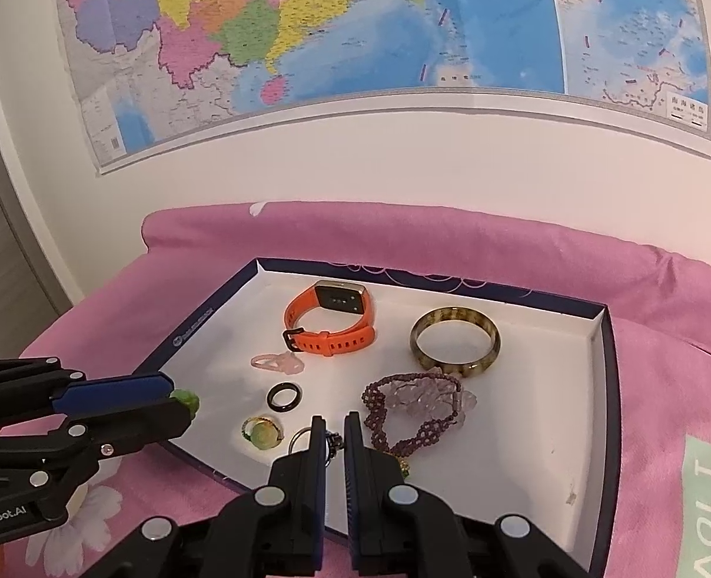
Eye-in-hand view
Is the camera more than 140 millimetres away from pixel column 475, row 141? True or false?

true

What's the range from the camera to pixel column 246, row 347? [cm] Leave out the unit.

27.0

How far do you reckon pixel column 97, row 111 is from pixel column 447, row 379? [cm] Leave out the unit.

71.5

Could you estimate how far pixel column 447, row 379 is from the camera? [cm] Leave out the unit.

19.0

